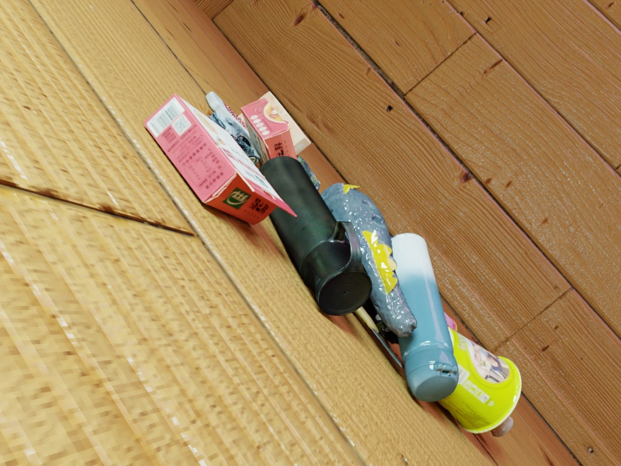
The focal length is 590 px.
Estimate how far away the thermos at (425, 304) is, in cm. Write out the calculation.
Edges: (401, 233), (438, 401)
Real size across the line of sight ≈ 21.3 cm
Size in pixels = √((438 − 401)² + (401 − 233)²) = 172 px
Distance from the camera = focal length × real size ÷ size in pixels = 590 × 21.3 ÷ 172 = 73.1 cm
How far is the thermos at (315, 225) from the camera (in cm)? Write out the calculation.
Edges: (276, 157), (353, 312)
Real size across the line of sight ≈ 19.9 cm
Size in pixels = √((353 − 276)² + (312 − 157)²) = 173 px
Distance from the camera = focal length × real size ÷ size in pixels = 590 × 19.9 ÷ 173 = 67.9 cm
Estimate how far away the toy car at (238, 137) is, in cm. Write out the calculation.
Edges: (212, 113), (260, 162)
Real size across the line of sight ≈ 9.9 cm
Size in pixels = √((260 − 212)² + (162 − 113)²) = 69 px
Distance from the camera = focal length × real size ÷ size in pixels = 590 × 9.9 ÷ 69 = 84.7 cm
